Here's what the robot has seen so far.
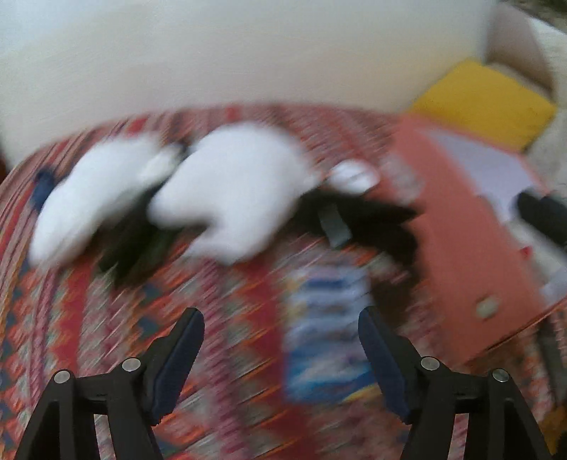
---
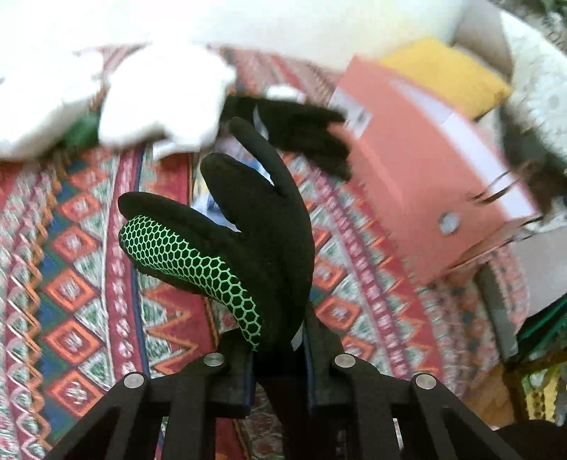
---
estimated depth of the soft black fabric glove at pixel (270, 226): 3.5 inches.
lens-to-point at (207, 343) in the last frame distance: 5.2 inches.
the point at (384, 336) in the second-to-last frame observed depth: 3.0 inches.
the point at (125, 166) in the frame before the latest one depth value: 8.8 inches.
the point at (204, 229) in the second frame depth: 3.5 inches.
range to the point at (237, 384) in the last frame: 2.4 inches.
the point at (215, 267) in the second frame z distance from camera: 3.3 inches.
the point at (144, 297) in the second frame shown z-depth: 5.2 inches.
